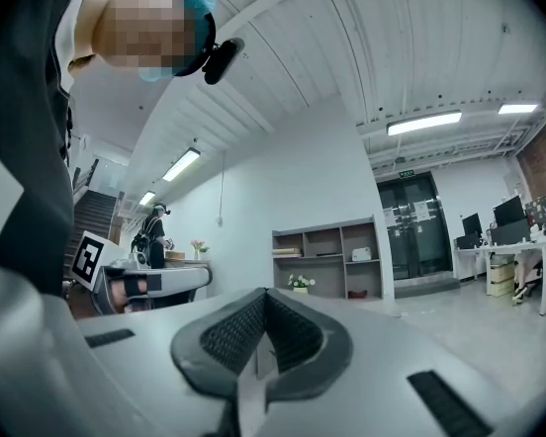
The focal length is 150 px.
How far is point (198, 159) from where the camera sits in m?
2.61

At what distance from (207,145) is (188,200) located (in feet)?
3.98

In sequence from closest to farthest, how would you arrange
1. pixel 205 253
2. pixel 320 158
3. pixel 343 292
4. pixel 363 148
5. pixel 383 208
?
pixel 343 292 → pixel 363 148 → pixel 320 158 → pixel 205 253 → pixel 383 208

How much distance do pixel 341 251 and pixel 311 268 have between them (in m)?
0.31

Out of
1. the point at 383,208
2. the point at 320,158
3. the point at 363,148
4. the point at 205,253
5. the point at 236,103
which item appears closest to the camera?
the point at 363,148

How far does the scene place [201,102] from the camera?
4.951ft

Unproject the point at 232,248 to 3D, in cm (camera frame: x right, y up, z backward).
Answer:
(-50.9, -38.5, -184.6)

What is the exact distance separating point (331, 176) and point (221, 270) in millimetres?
1756

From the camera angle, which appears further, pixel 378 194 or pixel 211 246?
pixel 211 246

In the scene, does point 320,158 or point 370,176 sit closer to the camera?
point 370,176

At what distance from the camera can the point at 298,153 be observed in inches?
62.45

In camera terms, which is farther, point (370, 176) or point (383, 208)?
point (383, 208)

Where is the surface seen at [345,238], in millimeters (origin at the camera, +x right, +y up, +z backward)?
(599, -167, -1161)

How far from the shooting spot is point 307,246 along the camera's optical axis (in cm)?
125.2

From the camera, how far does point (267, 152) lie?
1.85m

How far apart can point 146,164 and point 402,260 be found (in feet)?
19.57

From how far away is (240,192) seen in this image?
1969 millimetres

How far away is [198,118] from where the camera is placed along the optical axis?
1.73m

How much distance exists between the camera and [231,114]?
1766 millimetres

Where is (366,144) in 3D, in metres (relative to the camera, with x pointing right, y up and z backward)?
(1.645, 1.289, -2.230)

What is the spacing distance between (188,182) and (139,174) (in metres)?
1.26

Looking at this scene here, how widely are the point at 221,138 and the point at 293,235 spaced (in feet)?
6.41

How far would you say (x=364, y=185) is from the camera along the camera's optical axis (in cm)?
115.3
